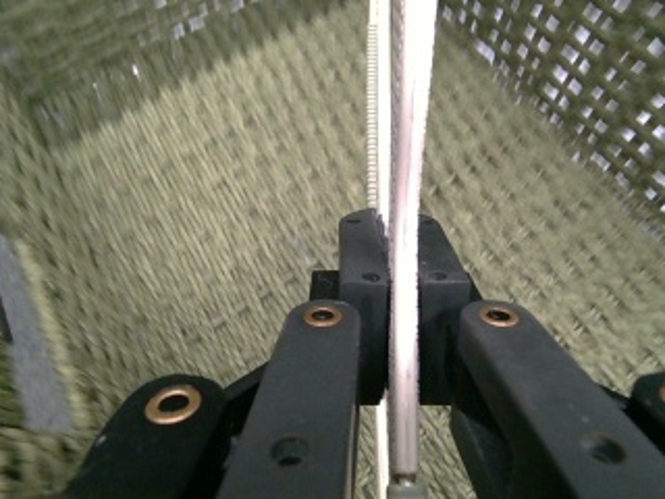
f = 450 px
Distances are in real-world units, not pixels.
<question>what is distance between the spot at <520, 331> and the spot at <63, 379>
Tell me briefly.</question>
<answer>Straight line: 13.6 cm.</answer>
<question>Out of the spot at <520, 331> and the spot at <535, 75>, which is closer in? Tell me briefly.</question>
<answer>The spot at <520, 331> is closer to the camera.</answer>
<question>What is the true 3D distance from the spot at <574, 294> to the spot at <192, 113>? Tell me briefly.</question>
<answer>About 23.4 cm apart.</answer>
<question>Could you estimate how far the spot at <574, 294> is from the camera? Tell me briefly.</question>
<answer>It's 21.0 cm away.</answer>
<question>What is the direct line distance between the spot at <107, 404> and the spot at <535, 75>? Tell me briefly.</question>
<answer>Close to 25.5 cm.</answer>
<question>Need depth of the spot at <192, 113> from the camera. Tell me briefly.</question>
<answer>27.4 cm from the camera.</answer>
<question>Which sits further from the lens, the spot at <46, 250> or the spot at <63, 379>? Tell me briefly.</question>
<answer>The farther one is the spot at <46, 250>.</answer>
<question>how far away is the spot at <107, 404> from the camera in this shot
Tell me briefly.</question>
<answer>Somewhere near 16.0 cm.</answer>
